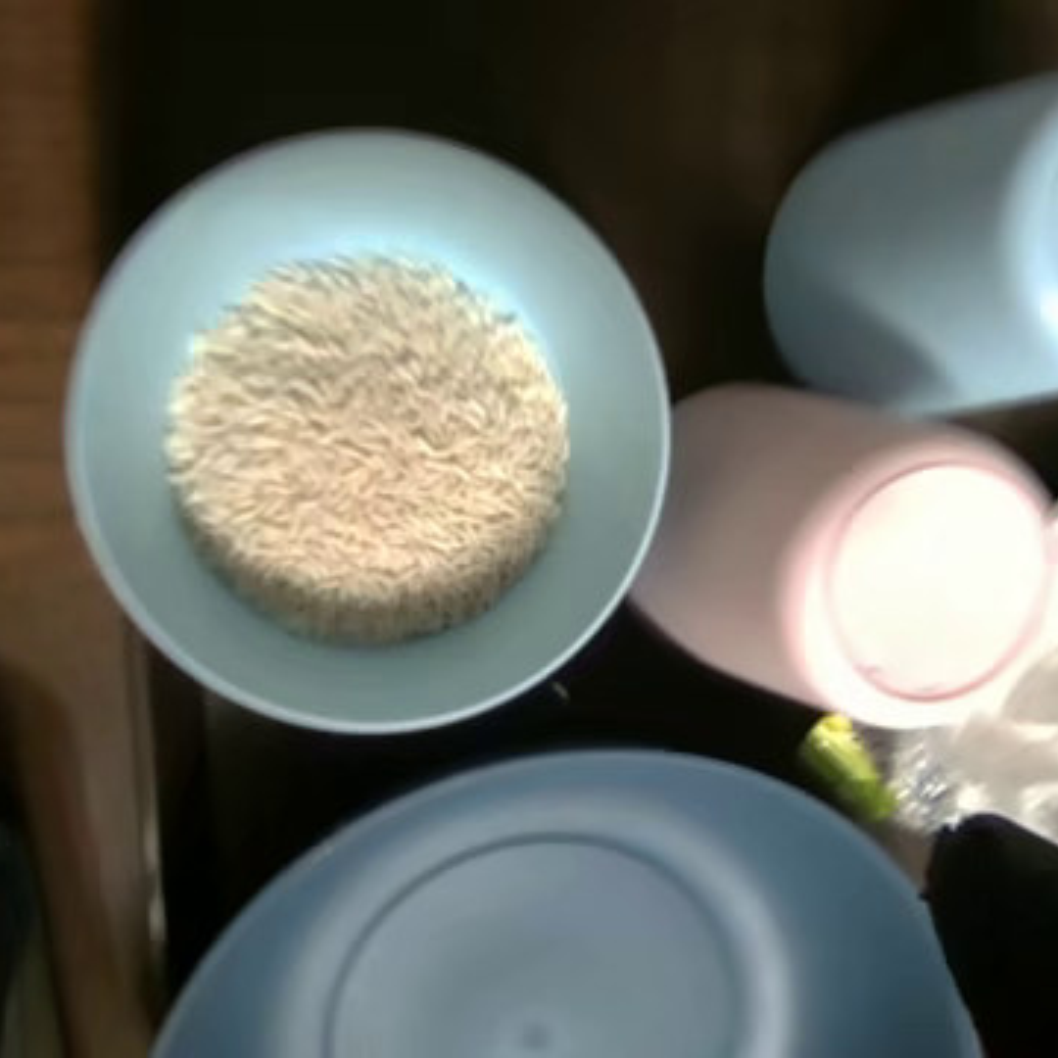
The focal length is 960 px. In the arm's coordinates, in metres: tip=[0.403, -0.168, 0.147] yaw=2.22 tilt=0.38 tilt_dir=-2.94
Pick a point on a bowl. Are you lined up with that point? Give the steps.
Bowl: pixel (336, 192)
Where the gripper would land: (383, 614)
Error right in the image ~ -0.010 m
Error up in the image ~ 0.092 m
Image right, in the arm's axes = (cos(yaw), sin(yaw)) = (cos(2.22), sin(2.22)) = (-0.605, 0.797)
Image up, in the arm's axes = (-sin(yaw), cos(yaw)) = (-0.797, -0.605)
Move = error right * image right + error up * image up = -0.010 * (-0.605, 0.797) + 0.092 * (-0.797, -0.605) = (-0.067, -0.064) m
New position = tip + move = (0.403, -0.168) + (-0.067, -0.064) = (0.336, -0.232) m
Distance to move = sqrt((-0.067)**2 + (-0.064)**2) = 0.093 m
Lined up (within 0.02 m)? 0.093 >= 0.02, so no
